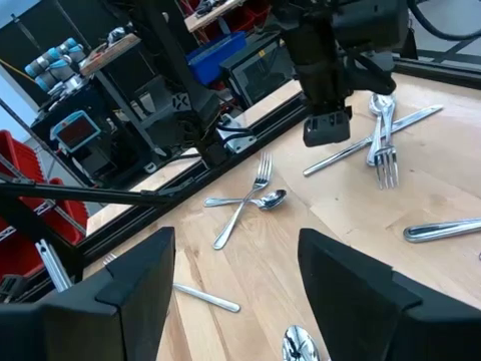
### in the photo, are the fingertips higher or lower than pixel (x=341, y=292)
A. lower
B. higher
B

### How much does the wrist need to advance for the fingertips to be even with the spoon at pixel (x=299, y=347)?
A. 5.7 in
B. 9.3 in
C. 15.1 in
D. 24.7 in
A

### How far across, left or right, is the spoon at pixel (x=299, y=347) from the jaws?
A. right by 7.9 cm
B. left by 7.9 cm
A

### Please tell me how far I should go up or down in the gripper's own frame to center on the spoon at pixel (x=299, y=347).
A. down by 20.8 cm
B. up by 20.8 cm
A

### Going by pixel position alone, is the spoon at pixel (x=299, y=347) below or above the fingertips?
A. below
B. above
A

